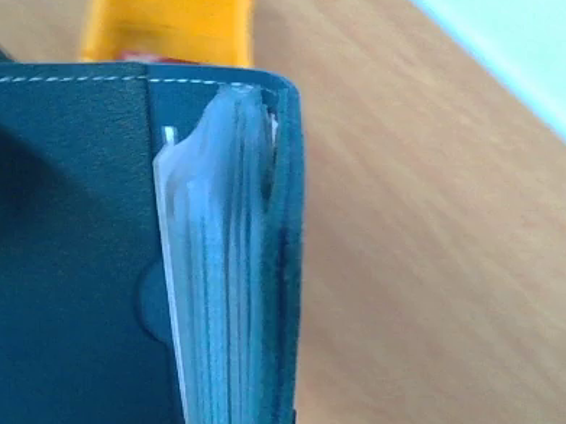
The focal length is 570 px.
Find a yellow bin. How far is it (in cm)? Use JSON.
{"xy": [167, 5], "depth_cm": 48.4}
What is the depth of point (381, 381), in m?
0.42
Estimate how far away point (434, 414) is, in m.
0.41
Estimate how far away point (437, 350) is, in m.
0.43
